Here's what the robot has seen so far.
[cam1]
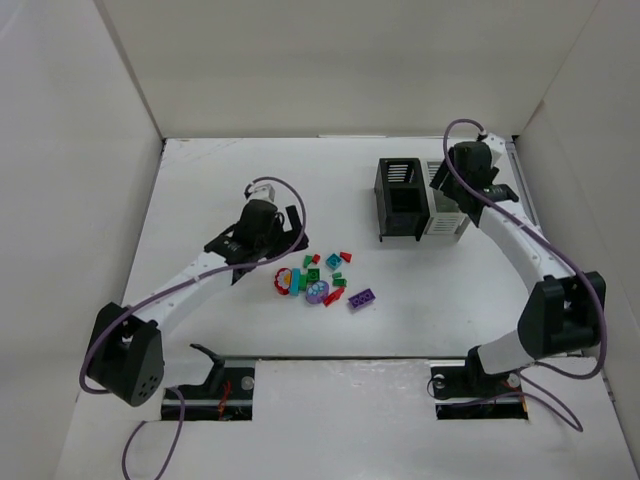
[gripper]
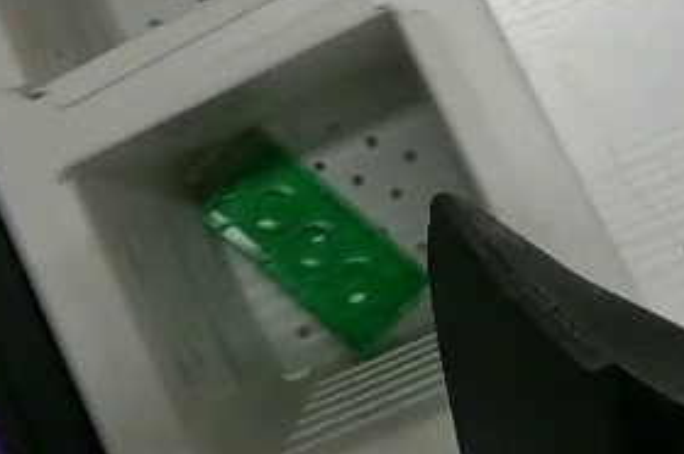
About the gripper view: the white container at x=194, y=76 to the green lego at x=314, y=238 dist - 105 mm
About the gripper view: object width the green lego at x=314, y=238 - 32 mm
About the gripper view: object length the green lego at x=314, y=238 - 64 mm
